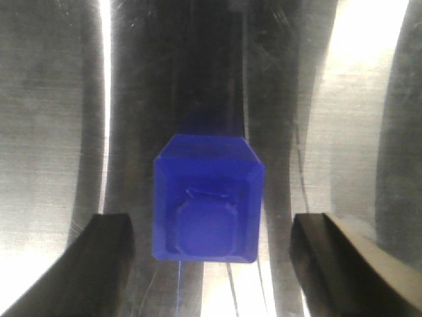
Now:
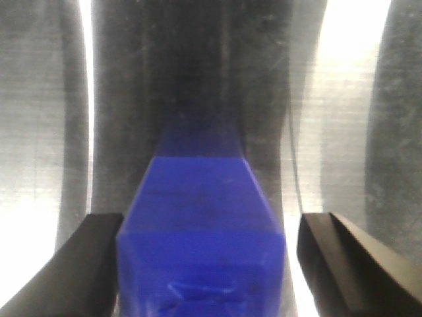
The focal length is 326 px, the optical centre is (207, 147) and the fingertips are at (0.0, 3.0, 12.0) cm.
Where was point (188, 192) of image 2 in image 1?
[199, 148]
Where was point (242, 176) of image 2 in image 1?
[240, 143]
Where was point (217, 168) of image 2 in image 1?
[222, 141]
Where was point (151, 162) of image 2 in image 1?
[173, 137]
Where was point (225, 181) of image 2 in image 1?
[227, 144]
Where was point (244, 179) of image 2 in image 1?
[242, 145]
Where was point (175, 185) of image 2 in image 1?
[190, 146]
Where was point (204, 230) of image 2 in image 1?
[209, 159]
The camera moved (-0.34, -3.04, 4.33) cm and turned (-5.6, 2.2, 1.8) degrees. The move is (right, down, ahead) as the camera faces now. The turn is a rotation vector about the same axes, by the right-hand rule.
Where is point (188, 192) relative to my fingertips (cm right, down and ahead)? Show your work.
Same point in image 1: (199, 148)
Lens distortion: small
Without the rotation = (199, 148) rotated by (5.6, -2.2, -1.8) degrees = (186, 116)
Disparity in y = 116 - 192 = -76 px
Pixels from centre = 116 - 147 = -31 px
Depth = (focal length × move down - pixels from centre × move ahead) / disparity = (326 × (-3.04) - (-31) × 4.33) / (-76) = (-991.04 - (-134.23)) / (-76) = -856.81 / (-76) = 11.3 cm
Right of the camera = (x - centre x) × depth / focal length = (188 - 207) × 11.3 / 326 = -0.7 cm
Down from the camera = (y - centre y) × depth / focal length = (192 - 147) × 11.3 / 326 = 1.6 cm
From the fingertips = (right, down, depth) - fingertips = (-0.7, 1.6, 11.3) - (0.0, 3.0, 12.0) = (-0.7, -1.4, -0.7) cm
Between the fingers? maybe
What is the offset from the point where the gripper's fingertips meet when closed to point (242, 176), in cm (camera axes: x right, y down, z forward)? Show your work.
Same point in image 1: (240, 143)
Lens distortion: small
Without the rotation = (240, 143) rotated by (5.6, -2.2, -1.8) degrees = (227, 110)
Disparity in y = 110 - 176 = -66 px
Pixels from centre = 110 - 147 = -37 px
Depth = (focal length × move down - pixels from centre × move ahead) / disparity = (326 × (-3.04) - (-37) × 4.33) / (-66) = (-991.04 - (-160.21)) / (-66) = -830.83 / (-66) = 12.6 cm
Right of the camera = (x - centre x) × depth / focal length = (242 - 207) × 12.6 / 326 = 1.4 cm
Down from the camera = (y - centre y) × depth / focal length = (176 - 147) × 12.6 / 326 = 1.1 cm
From the fingertips = (right, down, depth) - fingertips = (1.4, 1.1, 12.6) - (0.0, 3.0, 12.0) = (1.4, -1.9, 0.6) cm
Between the fingers? maybe
